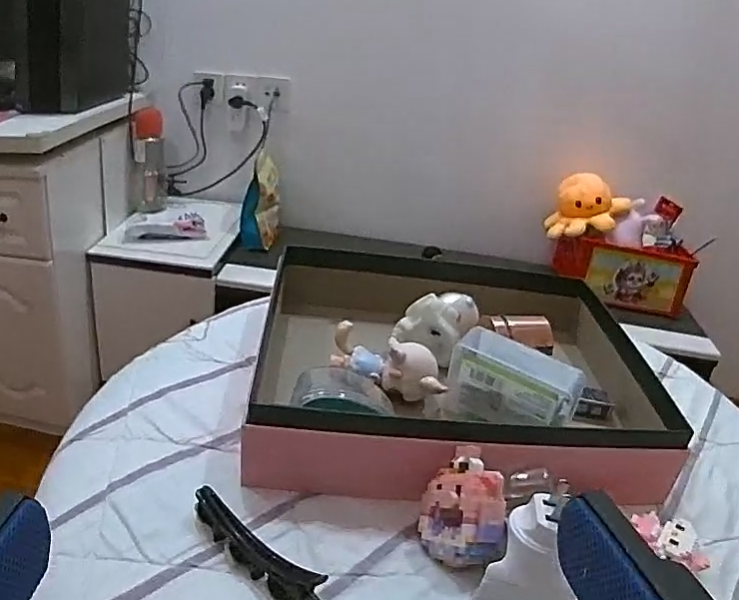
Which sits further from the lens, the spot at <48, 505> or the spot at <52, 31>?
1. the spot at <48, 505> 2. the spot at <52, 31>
2.
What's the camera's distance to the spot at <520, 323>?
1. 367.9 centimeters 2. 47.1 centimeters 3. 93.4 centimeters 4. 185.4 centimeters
2.
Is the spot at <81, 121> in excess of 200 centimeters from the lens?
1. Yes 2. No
2.
